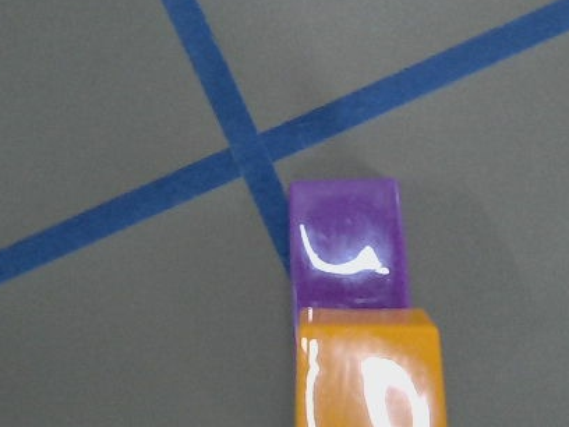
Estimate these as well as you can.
**Which sits closer to the camera, the spot at pixel x=389, y=374 or the spot at pixel x=307, y=189, in this frame?**
spot at pixel x=389, y=374

**Tell me if the spot at pixel x=561, y=293 is nearer to the camera than 0.08m. (Y/N)**
N

**Estimate the true distance between the spot at pixel x=80, y=203 and the spot at pixel x=465, y=275. (in m) Just the number.**
0.123

**Find the depth of the spot at pixel x=537, y=229. (in m) Just the number.**
0.196

